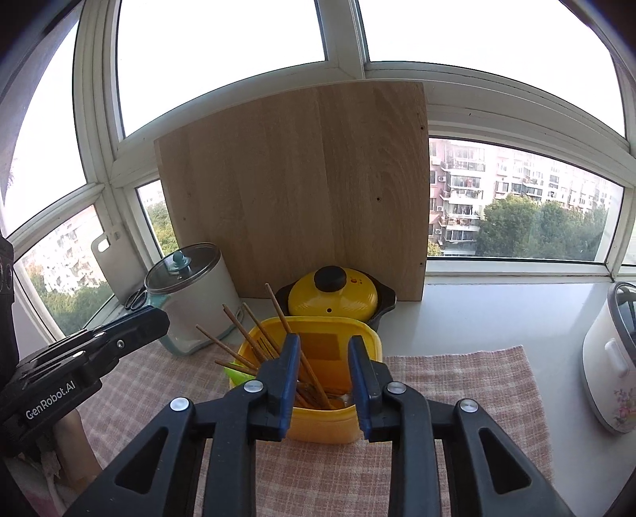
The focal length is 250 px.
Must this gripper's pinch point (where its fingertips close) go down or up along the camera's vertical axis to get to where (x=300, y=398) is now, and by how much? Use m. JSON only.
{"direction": "down", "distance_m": 0.105}

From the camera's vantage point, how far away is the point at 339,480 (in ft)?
0.730

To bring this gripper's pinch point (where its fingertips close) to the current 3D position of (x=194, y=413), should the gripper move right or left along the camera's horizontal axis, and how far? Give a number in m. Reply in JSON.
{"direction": "left", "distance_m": 0.043}

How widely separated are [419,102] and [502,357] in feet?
1.448

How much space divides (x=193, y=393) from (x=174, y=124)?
21.76 inches

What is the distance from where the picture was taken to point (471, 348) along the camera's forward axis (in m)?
0.354

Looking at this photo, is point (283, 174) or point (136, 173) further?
point (136, 173)

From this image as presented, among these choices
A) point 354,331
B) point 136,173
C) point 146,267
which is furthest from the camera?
point 146,267

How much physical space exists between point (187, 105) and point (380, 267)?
538mm

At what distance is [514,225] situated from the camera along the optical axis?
44.8 cm

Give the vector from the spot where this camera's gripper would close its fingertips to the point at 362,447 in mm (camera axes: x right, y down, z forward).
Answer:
(53, 184, 128)

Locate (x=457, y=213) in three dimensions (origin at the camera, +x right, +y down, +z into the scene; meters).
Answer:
(0.308, -0.142, 0.475)

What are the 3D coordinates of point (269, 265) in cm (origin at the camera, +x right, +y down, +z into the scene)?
(-10.5, -2.4, 50.0)

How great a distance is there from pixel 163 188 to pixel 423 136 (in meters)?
0.543

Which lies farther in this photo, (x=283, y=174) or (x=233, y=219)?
(x=233, y=219)

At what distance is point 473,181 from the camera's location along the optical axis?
1.396ft

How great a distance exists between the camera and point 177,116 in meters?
0.384

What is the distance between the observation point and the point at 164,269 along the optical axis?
0.416m

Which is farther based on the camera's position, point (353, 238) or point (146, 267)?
point (146, 267)

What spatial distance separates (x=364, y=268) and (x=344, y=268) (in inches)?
1.48

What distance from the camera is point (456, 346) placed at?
366 millimetres

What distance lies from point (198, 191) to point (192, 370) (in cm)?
35.7

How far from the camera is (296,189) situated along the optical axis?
40.8 centimetres

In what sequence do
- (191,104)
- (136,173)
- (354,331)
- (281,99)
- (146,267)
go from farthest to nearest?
(146,267), (136,173), (191,104), (281,99), (354,331)

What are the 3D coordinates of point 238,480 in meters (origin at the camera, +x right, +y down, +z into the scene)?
(-0.019, 0.048, 0.040)

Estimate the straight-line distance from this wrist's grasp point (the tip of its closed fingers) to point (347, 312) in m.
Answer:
0.224

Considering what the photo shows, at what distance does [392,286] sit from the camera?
0.470 m
